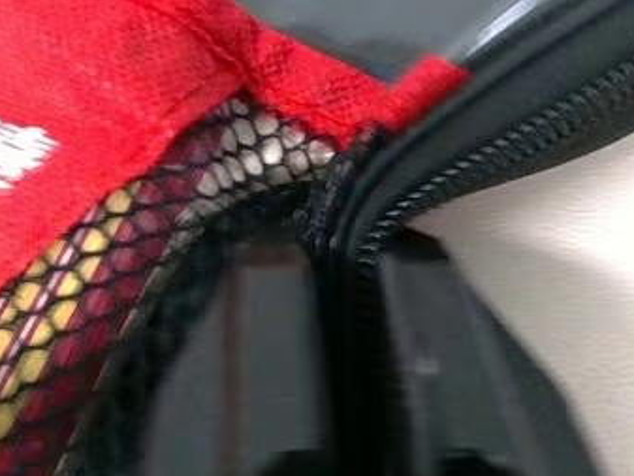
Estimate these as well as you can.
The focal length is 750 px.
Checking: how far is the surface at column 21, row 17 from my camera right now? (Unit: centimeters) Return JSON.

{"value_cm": 10.5}

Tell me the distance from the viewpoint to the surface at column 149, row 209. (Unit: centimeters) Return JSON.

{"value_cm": 8.9}

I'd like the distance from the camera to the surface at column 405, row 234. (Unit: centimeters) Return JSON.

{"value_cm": 8.6}

